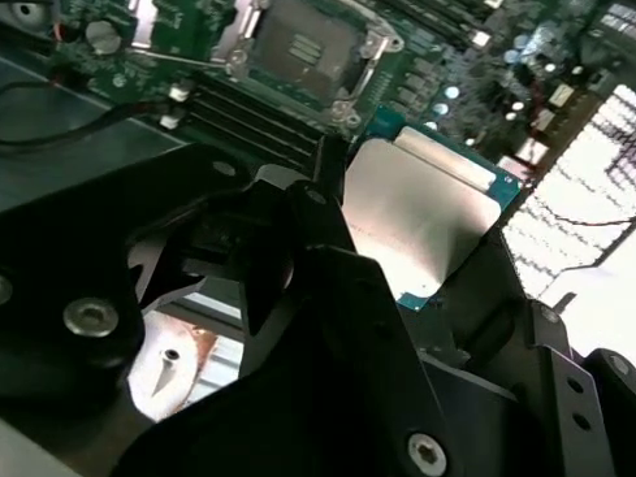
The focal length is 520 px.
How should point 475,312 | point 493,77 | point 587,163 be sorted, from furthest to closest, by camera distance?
point 587,163 > point 493,77 > point 475,312

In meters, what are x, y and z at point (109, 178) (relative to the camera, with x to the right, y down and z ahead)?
(-0.037, -0.011, 0.094)

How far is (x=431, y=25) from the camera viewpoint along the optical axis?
300 millimetres

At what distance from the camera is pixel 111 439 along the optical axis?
6.4 cm

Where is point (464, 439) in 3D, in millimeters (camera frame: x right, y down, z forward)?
(22, 31, 77)

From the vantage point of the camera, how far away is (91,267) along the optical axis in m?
0.07

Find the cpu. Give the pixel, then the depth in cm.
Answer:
(418, 211), 14.1 cm

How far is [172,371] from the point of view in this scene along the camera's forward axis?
1.518ft

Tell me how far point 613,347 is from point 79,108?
477 millimetres

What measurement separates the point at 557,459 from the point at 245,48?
0.29m

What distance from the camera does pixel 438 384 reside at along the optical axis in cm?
8.6

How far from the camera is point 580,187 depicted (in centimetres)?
37.4

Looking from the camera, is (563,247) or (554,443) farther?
(563,247)

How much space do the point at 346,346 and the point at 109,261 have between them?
0.121ft

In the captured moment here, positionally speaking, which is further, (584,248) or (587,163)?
(584,248)

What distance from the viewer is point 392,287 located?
0.495 feet

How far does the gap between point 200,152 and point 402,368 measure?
65 mm

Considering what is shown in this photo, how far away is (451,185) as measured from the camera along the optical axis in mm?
140
